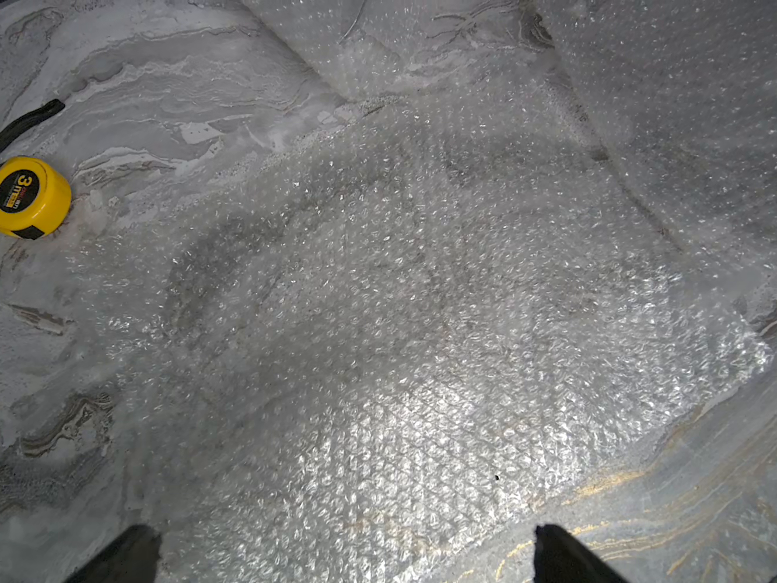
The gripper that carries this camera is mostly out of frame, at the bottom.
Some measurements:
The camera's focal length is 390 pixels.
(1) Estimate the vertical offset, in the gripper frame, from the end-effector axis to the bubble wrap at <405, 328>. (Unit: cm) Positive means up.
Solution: -4.1
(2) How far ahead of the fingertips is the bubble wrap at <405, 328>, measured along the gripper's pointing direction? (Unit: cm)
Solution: 19.9
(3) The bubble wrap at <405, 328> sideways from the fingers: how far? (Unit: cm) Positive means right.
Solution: +4.2
